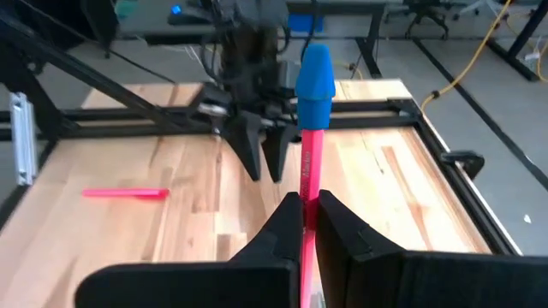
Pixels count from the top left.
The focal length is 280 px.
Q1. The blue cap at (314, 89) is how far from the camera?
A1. 8.9 centimeters

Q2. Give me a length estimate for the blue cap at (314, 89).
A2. 2.7 centimeters

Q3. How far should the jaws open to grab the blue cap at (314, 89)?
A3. 1.3 centimeters

